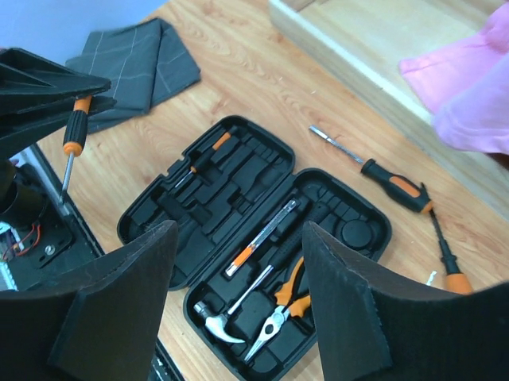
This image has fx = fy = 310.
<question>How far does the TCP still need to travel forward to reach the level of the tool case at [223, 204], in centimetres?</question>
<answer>Estimated 17.6 cm.</answer>
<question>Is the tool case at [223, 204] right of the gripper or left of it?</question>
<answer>left</answer>
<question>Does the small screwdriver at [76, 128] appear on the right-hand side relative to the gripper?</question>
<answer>no</answer>
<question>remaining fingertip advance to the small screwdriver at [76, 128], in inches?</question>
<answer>Looks like 3.3 in.</answer>
